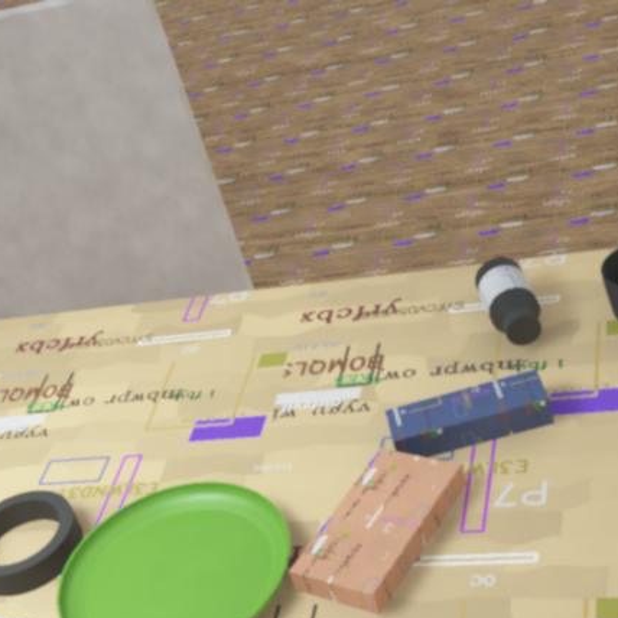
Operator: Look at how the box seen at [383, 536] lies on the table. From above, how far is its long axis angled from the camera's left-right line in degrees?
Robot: 58 degrees.
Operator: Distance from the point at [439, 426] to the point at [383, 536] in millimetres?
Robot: 117 mm.
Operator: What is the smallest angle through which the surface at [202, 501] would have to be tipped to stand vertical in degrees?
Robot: 65 degrees.
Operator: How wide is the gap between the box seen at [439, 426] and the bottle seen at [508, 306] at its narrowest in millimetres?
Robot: 59 mm.
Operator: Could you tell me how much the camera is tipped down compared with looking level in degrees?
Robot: 33 degrees.
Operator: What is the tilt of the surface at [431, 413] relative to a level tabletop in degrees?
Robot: 0 degrees.
